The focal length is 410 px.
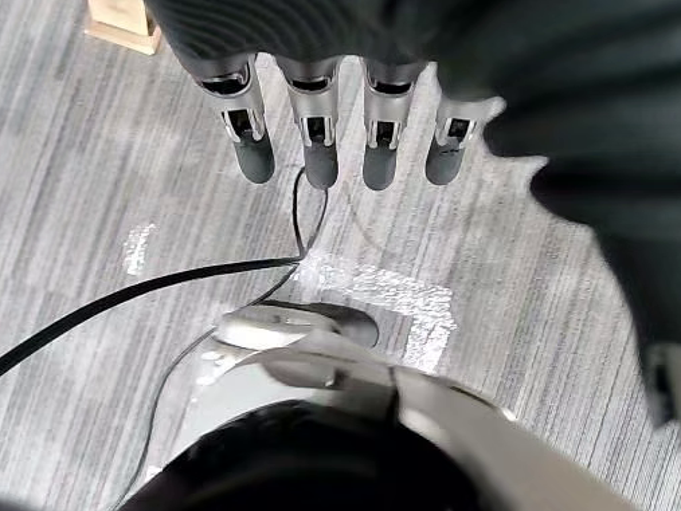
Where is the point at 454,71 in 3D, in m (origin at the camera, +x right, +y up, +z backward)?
(0.018, 0.029, -0.063)

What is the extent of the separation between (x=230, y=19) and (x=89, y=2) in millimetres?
701

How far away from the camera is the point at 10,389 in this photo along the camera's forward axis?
0.607m

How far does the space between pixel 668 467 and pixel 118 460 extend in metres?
0.815

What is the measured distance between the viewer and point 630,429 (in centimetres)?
58.8

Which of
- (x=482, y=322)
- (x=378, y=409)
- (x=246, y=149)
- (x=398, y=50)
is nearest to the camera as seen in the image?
(x=398, y=50)

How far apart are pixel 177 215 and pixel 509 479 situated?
60.3 cm

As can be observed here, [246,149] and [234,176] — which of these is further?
[234,176]

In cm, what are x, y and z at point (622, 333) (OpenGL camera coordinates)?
(41.2, -11.4, -58.6)

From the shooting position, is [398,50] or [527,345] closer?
[398,50]

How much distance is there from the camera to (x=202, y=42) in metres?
0.087

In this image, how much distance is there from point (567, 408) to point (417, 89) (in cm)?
51.9

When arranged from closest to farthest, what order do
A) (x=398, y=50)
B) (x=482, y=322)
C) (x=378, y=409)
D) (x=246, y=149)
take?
1. (x=398, y=50)
2. (x=378, y=409)
3. (x=246, y=149)
4. (x=482, y=322)

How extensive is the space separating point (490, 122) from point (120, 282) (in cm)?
65.7

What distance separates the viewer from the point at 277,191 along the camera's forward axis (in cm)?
60.1

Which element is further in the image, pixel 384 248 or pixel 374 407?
pixel 384 248

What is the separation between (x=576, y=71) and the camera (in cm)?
4.8

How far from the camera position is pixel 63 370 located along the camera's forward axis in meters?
0.609

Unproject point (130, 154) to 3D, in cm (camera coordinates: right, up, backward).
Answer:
(-31.6, 15.2, -60.6)

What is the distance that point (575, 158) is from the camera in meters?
0.056

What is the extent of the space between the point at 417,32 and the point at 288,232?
54.7cm

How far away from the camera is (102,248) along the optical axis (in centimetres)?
61.2

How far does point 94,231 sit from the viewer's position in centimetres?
61.1
